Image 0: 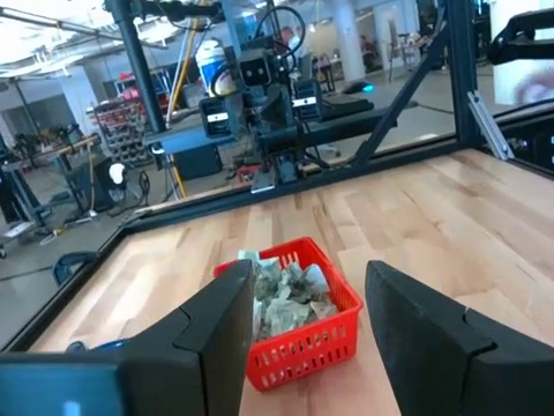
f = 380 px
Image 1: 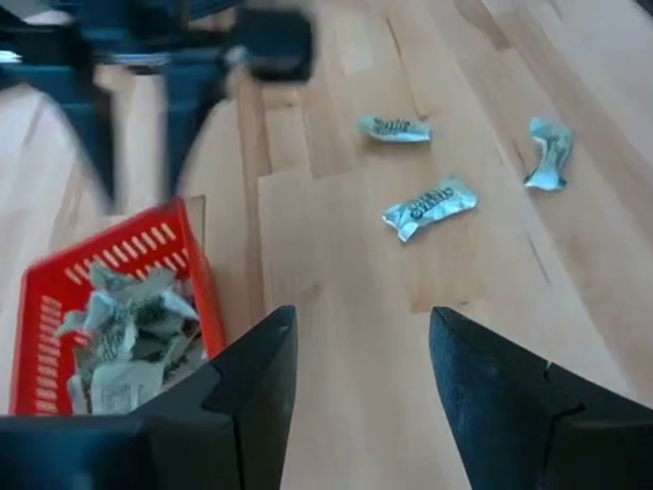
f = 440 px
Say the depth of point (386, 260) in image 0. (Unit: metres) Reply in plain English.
The distance between the camera and point (386, 260) in image 0 comes out to 0.50 metres.

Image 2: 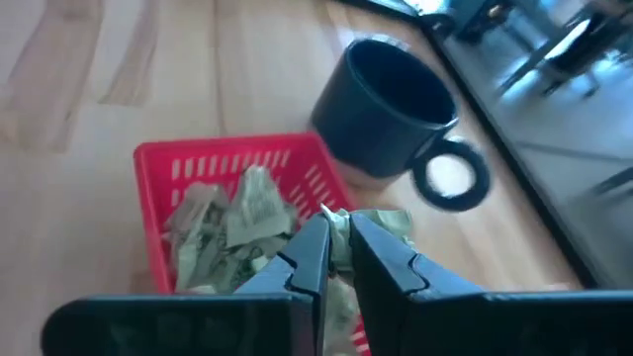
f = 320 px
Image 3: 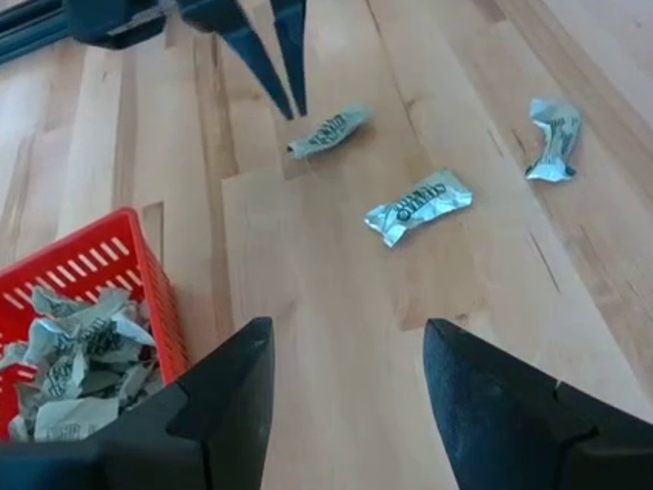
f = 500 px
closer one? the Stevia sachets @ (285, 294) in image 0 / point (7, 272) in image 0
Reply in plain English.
Between the Stevia sachets @ (285, 294) in image 0 and point (7, 272) in image 0, the one closer to the camera is the Stevia sachets @ (285, 294) in image 0.

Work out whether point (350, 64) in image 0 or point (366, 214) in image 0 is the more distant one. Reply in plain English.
When point (350, 64) in image 0 and point (366, 214) in image 0 are compared by camera distance, the farther is point (350, 64) in image 0.

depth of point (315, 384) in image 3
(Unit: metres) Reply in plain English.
Looking through the camera, point (315, 384) in image 3 is about 0.24 metres away.

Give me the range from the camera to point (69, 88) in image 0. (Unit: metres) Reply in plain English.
Point (69, 88) in image 0 is at a depth of 4.24 metres.

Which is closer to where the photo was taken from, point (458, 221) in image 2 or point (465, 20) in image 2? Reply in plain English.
Checking point (458, 221) in image 2 against point (465, 20) in image 2, the one with less depth is point (458, 221) in image 2.

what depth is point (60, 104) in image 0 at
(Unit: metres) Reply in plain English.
The distance between the camera and point (60, 104) in image 0 comes out to 4.23 metres.

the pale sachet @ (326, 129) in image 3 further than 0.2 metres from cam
Yes.

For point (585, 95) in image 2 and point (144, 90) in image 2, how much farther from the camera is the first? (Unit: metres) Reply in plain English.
The front-to-back separation from point (144, 90) in image 2 back to point (585, 95) in image 2 is 3.21 metres.

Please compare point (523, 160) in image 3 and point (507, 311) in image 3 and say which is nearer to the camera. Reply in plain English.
Between point (507, 311) in image 3 and point (523, 160) in image 3, the nearer to the camera turns out to be point (507, 311) in image 3.

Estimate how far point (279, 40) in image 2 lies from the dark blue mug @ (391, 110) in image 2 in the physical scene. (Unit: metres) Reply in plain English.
The Euclidean distance from the dark blue mug @ (391, 110) in image 2 to point (279, 40) in image 2 measures 0.21 metres.

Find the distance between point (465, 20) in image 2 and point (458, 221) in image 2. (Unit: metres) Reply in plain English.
The actual distance between point (465, 20) in image 2 and point (458, 221) in image 2 is close to 3.26 metres.

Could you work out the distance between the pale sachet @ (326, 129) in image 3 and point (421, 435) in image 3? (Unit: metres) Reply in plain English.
As the crow flies, the pale sachet @ (326, 129) in image 3 to point (421, 435) in image 3 is 0.20 metres.

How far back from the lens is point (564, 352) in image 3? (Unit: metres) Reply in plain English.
The picture puts point (564, 352) in image 3 at a depth of 0.22 metres.

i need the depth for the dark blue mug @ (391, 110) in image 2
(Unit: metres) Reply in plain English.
The dark blue mug @ (391, 110) in image 2 lies at roughly 0.22 metres from the camera.

